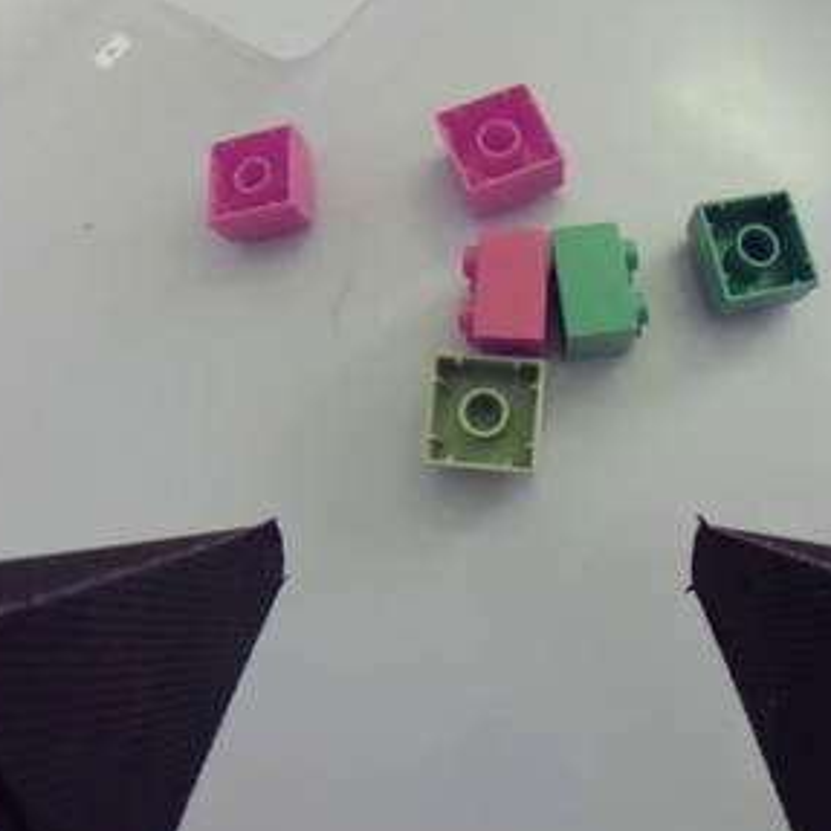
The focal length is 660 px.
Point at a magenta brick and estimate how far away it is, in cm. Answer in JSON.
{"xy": [496, 134], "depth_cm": 19.8}
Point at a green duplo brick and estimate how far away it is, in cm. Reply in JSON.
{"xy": [592, 256], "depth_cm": 17.4}
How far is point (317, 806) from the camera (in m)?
0.181
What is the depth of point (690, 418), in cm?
19.4
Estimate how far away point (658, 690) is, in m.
0.179
